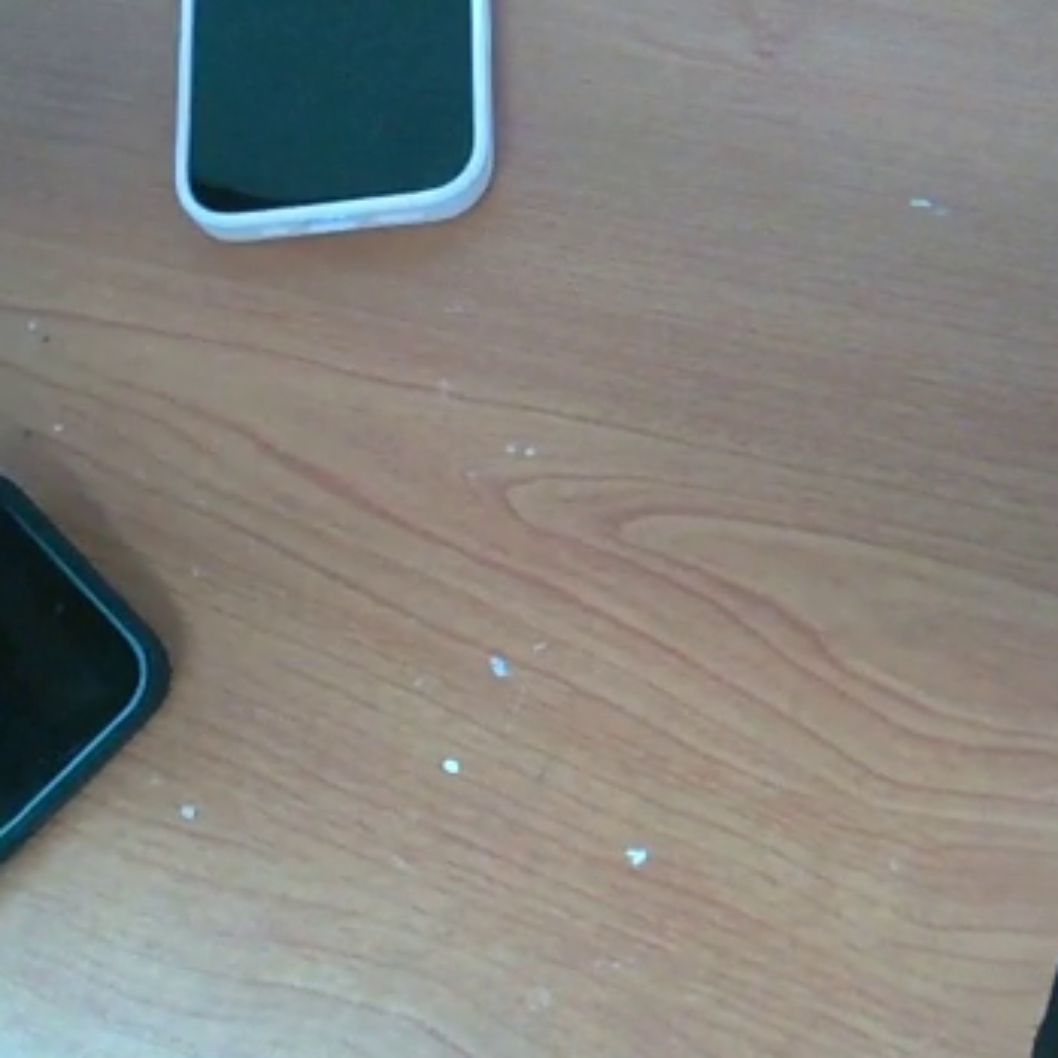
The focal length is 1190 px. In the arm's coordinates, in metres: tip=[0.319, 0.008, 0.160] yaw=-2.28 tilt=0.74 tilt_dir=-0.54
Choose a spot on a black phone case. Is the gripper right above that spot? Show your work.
Black phone case: pixel (153, 680)
Going straight down, the gripper lands at: (598, 883)
Offset right in the picture ≈ -0.093 m
Offset up in the picture ≈ 0.043 m
Picture right, in the arm's axes = (cos(yaw), sin(yaw)) = (cos(-2.28), sin(-2.28)) = (-0.651, -0.759)
Picture up, in the arm's axes = (-sin(yaw), cos(yaw)) = (0.759, -0.651)
Move = offset right * picture right + offset up * picture up = -0.093 * (-0.651, -0.759) + 0.043 * (0.759, -0.651) = (0.093, 0.043) m
Goal = tip + move = (0.319, 0.008) + (0.093, 0.043) = (0.412, 0.051) m
Distance to move = sqrt(0.093^2 + 0.043^2) = 0.102 m
Lined up (within 0.02 m)? 0.102 >= 0.02, so no
